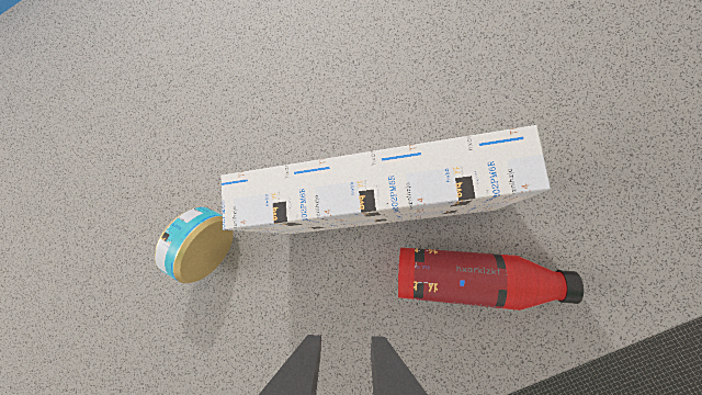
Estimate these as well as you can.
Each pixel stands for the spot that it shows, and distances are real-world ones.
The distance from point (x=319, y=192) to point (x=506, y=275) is 7.4 inches.
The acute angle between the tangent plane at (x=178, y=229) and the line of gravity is 66 degrees.
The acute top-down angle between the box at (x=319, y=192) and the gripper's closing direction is 7 degrees.
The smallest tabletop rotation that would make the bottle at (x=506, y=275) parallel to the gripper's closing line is 2 degrees.
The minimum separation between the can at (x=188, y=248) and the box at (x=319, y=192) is 2.5 inches.
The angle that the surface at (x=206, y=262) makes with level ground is 90 degrees.
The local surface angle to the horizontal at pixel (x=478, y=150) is 0 degrees.
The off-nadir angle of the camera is 14 degrees.
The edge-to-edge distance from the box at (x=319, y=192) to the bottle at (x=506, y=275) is 1.2 inches.
